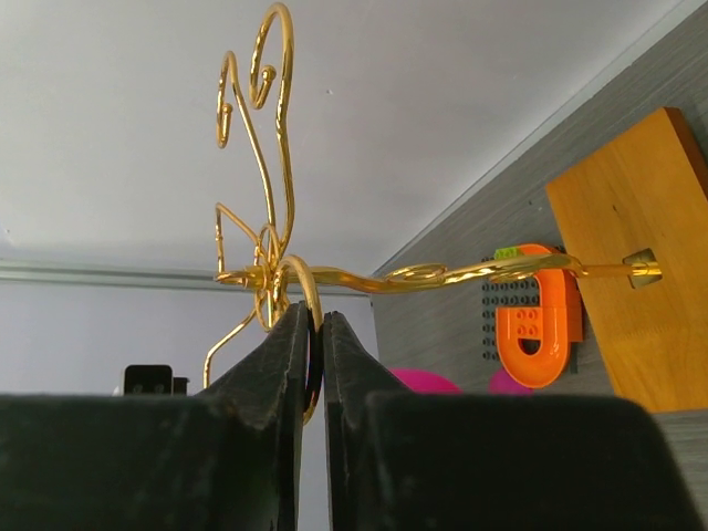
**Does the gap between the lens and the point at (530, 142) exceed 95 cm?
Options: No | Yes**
No

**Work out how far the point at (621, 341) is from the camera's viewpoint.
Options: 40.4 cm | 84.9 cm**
40.4 cm

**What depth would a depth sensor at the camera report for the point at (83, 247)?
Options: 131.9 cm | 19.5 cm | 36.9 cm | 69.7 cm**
69.7 cm

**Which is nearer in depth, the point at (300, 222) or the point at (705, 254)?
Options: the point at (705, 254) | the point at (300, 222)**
the point at (705, 254)

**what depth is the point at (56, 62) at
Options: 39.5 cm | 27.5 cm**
39.5 cm

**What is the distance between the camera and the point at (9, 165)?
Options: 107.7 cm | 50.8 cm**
50.8 cm

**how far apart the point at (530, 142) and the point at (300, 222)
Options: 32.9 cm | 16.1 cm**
32.9 cm

